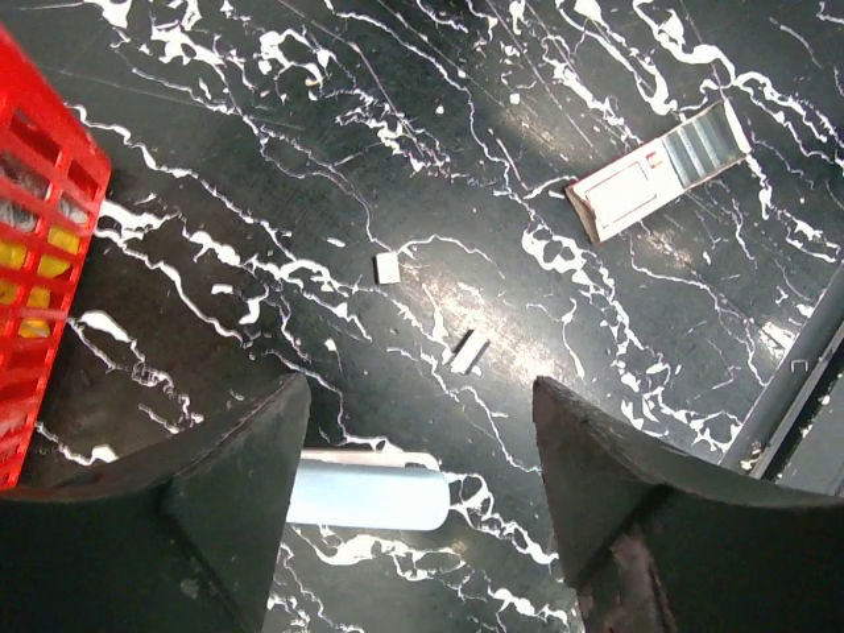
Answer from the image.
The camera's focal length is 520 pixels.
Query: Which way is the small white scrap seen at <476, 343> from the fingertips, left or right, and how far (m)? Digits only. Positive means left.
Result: -0.03
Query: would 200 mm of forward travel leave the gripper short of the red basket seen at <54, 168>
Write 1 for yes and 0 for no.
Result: 0
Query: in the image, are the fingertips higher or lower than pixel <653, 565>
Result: higher
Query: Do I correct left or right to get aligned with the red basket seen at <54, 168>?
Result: left
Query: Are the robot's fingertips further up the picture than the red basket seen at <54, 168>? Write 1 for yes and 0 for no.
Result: 0
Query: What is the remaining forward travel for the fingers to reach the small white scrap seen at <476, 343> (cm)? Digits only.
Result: 11
